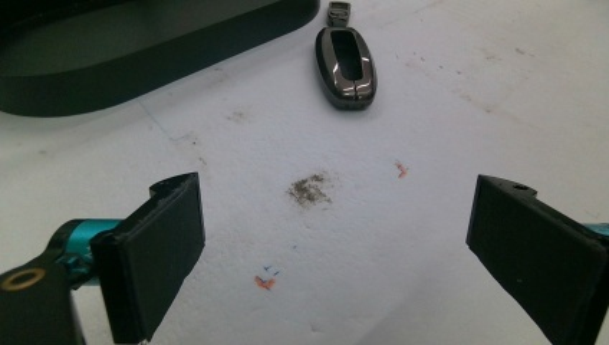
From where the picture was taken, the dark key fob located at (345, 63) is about 22 cm away.
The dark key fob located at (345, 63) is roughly 4 cm across.
